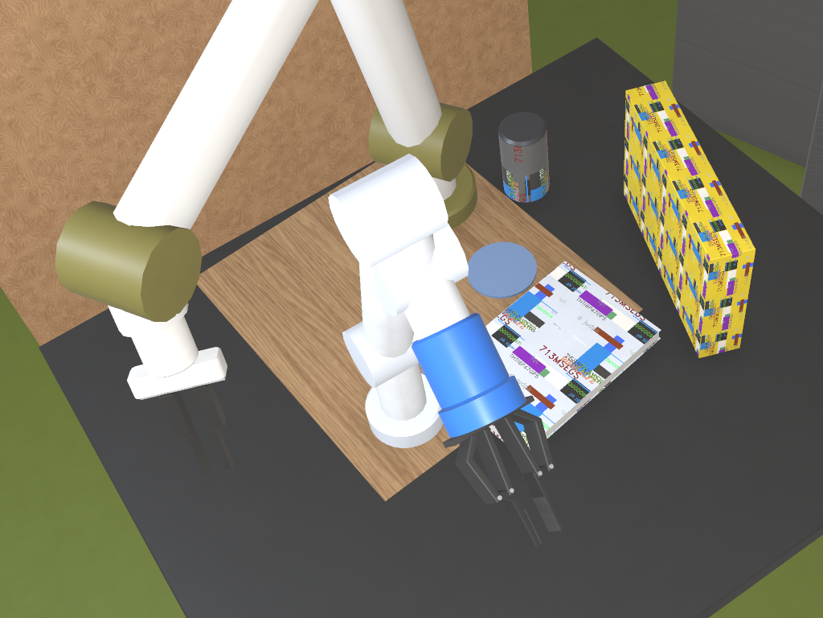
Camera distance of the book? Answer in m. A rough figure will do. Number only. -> 1.5
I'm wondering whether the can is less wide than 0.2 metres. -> Yep.
